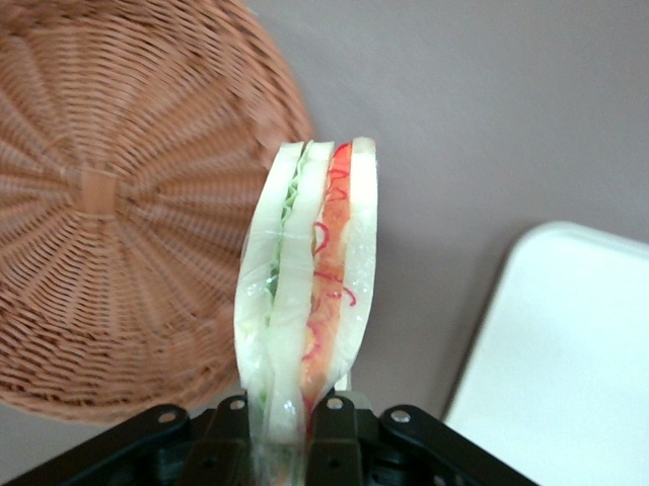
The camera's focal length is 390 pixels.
Input: So how far away from us is the spot at 383,33 in this picture, in cm?
Output: approx. 25.2 cm
Input: What depth would a depth sensor at the camera report for the spot at 633,51, in cm?
Output: approx. 25.0 cm
Input: Estimate depth: the spot at 558,154. Use cm.
Output: approx. 26.4 cm
